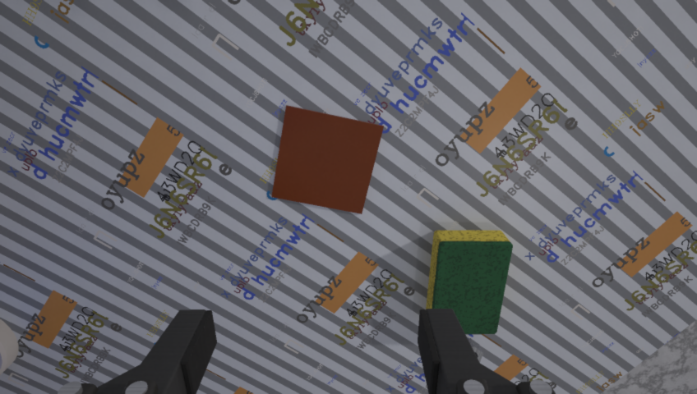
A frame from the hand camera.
Ignoring sideways offset, the sponge located at (469,277) is ahead of the fingertips along the tool axis by 23.8 cm.
Using the gripper's own axes, the move from the fingertips to pixel (688,56) is 30.2 cm right, 5.8 cm up and 27.4 cm forward.
To grasp the sponge located at (469,277), the jaws have to slide right.
The lateral correction needed for pixel (502,321) is to the right.
Depth aside, aligning with pixel (344,74) needs a move of 0.7 cm right and 4.4 cm up.
The separation between the fingertips and the tile located at (325,159) measures 26.5 cm.
